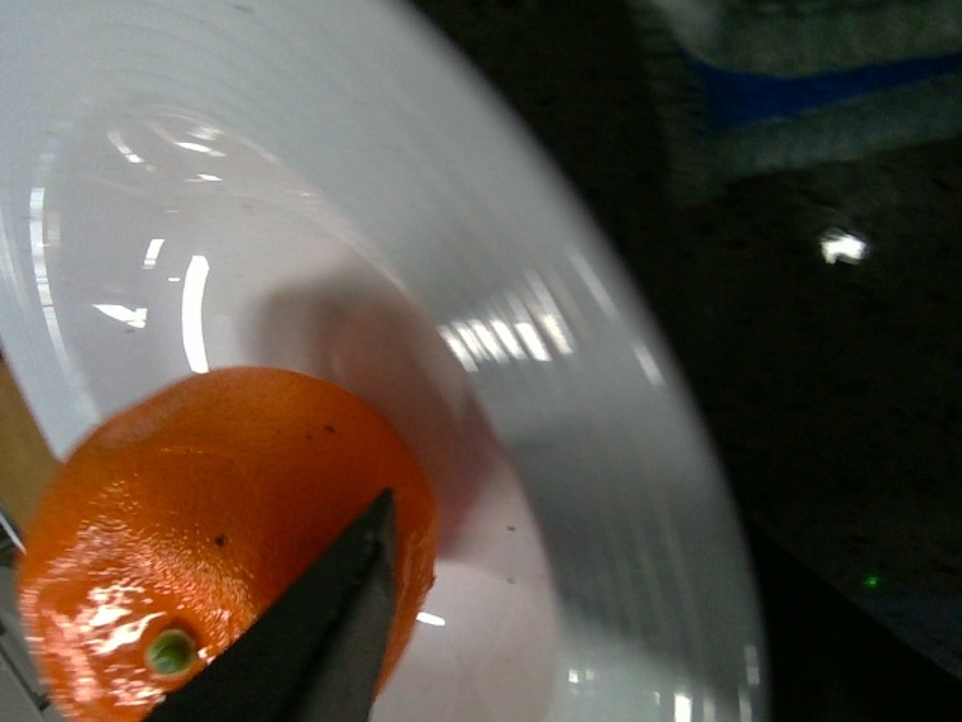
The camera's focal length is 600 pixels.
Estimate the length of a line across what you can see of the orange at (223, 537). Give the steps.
Physical span ≈ 7.7 cm
Endpoints: (20, 569), (433, 505)
Apparent span = √((433 - 20)² + (569 - 505)²) = 418 px
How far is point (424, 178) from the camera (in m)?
0.070
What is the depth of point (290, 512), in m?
0.099
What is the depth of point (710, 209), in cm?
8.0
